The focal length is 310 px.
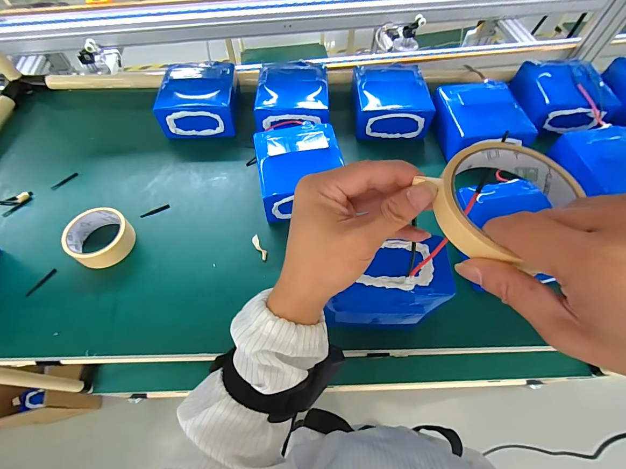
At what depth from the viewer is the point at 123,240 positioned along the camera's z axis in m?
0.493

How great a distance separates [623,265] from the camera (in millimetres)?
115

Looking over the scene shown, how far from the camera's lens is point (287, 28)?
1213 mm

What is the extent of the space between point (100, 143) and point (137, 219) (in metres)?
0.213

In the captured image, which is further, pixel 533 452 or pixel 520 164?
pixel 533 452

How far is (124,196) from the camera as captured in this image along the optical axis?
0.550 meters

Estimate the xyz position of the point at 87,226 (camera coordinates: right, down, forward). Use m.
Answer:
(-0.368, -0.014, 0.504)

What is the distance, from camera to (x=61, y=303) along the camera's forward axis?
0.461 meters

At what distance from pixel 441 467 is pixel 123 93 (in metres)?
0.851

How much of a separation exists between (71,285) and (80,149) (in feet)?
0.940

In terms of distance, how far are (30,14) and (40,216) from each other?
3.700 ft

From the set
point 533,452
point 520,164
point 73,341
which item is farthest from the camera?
point 533,452

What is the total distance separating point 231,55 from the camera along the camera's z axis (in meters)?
1.336

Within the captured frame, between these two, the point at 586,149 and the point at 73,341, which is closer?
the point at 73,341

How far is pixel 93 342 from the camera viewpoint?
0.437m

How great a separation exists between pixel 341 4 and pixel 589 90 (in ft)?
3.107

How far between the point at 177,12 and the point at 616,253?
1.496 m

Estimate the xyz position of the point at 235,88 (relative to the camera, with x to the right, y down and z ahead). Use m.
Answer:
(-0.157, -0.294, 0.622)

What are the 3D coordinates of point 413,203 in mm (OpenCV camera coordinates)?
(66, -20, 203)

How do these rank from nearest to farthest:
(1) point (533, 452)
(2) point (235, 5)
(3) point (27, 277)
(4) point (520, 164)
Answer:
1. (4) point (520, 164)
2. (3) point (27, 277)
3. (1) point (533, 452)
4. (2) point (235, 5)

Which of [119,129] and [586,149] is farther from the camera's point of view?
[119,129]

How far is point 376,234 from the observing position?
0.201 m

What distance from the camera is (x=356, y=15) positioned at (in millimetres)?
1227
